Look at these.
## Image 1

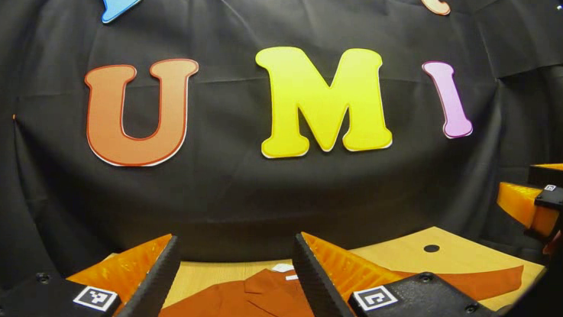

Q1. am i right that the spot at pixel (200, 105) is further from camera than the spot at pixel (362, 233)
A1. No.

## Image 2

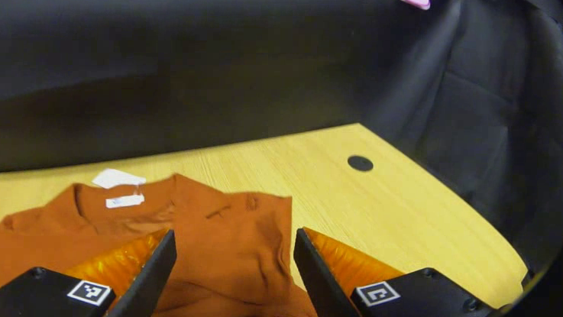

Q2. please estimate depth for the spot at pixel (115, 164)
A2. Approx. 34.1 cm.

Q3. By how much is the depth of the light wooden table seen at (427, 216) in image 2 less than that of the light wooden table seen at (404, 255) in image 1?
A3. 21.2 cm.

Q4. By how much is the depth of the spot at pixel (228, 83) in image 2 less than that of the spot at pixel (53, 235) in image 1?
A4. 11.7 cm.

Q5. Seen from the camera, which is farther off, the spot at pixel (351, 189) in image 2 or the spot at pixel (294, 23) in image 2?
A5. The spot at pixel (351, 189) in image 2.

